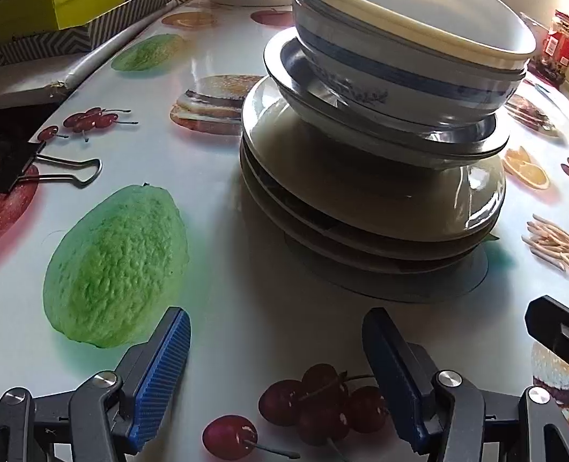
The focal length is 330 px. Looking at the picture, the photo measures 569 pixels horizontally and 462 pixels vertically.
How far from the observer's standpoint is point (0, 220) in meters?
0.147

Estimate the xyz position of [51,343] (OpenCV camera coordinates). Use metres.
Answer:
(-0.101, 0.050, 0.112)

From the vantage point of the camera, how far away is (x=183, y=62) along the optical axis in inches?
10.20

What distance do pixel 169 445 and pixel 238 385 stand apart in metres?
0.036

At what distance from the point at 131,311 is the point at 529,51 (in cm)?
19.3

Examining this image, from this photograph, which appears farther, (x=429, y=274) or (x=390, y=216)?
(x=429, y=274)

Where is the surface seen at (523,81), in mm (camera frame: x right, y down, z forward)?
(347, -215, 347)

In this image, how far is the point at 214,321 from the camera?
128mm

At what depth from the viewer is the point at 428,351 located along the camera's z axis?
0.409 ft

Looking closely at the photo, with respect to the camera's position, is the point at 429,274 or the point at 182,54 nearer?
the point at 429,274

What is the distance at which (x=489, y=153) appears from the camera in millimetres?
114

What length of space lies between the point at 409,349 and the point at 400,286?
0.181 ft

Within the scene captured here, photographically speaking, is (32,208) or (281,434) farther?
(32,208)

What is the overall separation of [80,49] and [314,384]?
0.406m

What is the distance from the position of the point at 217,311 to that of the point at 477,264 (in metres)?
0.132

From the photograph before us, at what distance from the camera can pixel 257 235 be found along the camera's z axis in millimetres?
155

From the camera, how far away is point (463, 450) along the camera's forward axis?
0.165 feet

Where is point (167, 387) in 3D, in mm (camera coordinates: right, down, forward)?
(-36, 49, 90)

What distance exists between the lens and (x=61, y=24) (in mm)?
268

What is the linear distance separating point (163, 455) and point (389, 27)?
16.3 cm

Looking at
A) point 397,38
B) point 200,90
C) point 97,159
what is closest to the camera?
point 397,38

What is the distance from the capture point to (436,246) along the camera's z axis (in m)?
0.127

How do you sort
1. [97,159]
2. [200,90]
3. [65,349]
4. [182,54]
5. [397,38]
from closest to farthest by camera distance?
1. [397,38]
2. [65,349]
3. [97,159]
4. [200,90]
5. [182,54]
